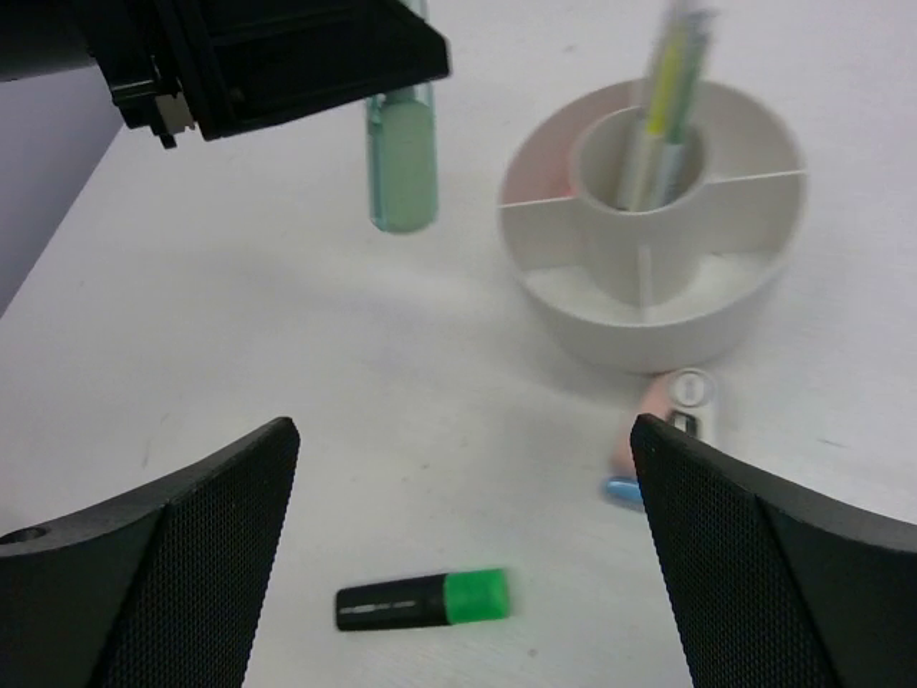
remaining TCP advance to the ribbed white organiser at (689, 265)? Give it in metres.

About 0.135 meters.

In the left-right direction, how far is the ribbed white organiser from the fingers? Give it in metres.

Right by 0.113 meters.

